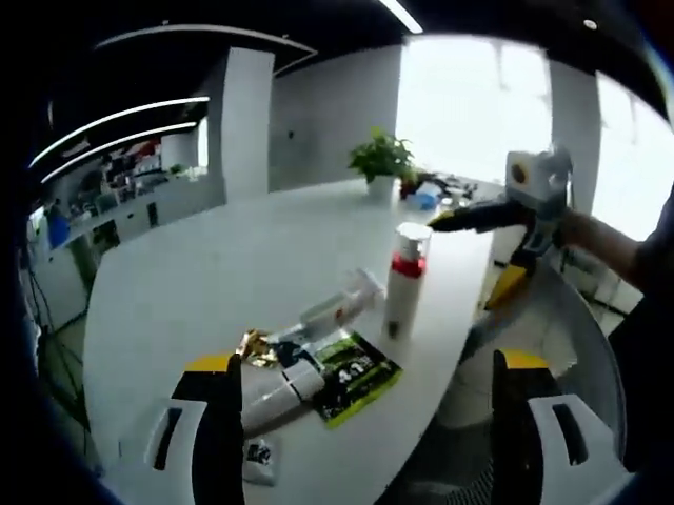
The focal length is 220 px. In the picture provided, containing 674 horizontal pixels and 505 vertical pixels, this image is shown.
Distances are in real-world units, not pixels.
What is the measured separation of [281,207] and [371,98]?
2.118m

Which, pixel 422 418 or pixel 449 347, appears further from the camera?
pixel 449 347

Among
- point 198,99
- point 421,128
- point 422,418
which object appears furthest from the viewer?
point 198,99

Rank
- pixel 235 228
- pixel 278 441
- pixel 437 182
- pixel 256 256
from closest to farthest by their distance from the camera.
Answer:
pixel 278 441, pixel 256 256, pixel 235 228, pixel 437 182

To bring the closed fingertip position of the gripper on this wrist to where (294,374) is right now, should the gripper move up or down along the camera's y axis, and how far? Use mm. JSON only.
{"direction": "down", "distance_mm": 77}

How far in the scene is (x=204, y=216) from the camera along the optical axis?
0.816 m

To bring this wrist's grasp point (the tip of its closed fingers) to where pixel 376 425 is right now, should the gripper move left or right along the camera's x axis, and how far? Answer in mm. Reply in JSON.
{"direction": "right", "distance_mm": 22}

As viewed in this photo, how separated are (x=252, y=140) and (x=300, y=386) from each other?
293.1 centimetres

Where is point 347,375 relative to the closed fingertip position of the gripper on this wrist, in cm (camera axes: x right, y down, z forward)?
(-1.1, 9.3, 12.4)

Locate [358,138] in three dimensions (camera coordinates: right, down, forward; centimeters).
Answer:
(0.4, -145.2, 241.8)

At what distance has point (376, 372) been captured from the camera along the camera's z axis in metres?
0.253

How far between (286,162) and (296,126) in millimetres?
570

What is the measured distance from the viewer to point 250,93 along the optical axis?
1902 millimetres

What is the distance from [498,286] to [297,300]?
317 mm

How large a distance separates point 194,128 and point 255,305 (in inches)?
225.54

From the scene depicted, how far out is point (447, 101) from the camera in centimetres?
178.2

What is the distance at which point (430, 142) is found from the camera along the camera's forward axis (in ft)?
6.766

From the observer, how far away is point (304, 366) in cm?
22.7

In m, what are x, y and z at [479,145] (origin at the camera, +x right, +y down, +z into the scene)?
(1.236, -1.149, 1.813)

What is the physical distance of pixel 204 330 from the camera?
0.928 feet

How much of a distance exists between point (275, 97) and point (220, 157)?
1486 millimetres

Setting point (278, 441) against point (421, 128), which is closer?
point (278, 441)

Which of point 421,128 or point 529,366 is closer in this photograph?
point 529,366

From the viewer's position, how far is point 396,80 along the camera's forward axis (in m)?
1.908

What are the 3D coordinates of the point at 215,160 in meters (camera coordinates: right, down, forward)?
(-1.749, -1.202, 2.123)

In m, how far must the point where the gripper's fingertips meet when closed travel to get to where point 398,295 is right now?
0.144

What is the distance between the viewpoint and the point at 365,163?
41.07 inches
